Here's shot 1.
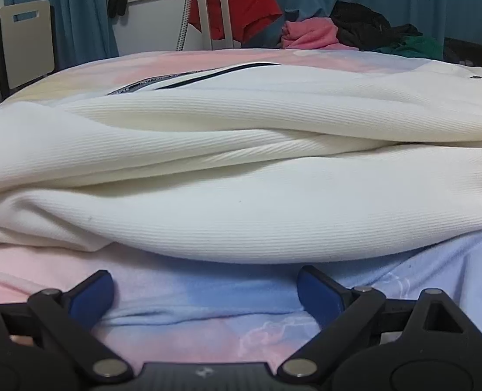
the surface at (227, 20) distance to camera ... 1.17 m
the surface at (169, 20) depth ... 1.58 m
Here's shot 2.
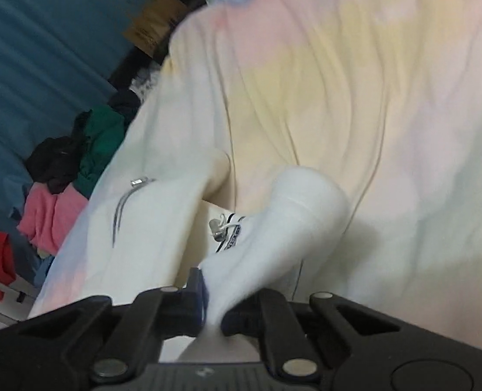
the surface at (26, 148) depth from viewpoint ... 1.27 m
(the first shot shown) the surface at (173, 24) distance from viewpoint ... 1.59 m
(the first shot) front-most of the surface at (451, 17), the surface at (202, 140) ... The surface at (202, 140)
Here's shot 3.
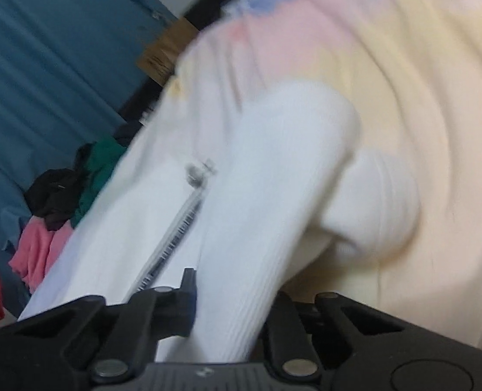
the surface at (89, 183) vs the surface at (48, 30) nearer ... The surface at (89, 183)
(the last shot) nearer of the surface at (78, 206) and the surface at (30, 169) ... The surface at (78, 206)
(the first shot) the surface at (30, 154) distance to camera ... 0.12 m
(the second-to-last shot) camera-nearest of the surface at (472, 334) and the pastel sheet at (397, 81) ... The surface at (472, 334)
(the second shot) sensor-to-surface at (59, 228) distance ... 1.06 m
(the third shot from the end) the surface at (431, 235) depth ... 0.12 m
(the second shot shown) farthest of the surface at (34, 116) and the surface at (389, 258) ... The surface at (34, 116)
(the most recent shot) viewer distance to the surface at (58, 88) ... 1.24 m
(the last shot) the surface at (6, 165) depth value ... 1.14 m
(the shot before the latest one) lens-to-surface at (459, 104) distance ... 0.20 m
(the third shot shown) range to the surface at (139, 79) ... 1.45 m
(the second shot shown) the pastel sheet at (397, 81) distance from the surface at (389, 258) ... 0.17 m
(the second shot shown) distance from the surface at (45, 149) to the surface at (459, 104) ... 1.41 m
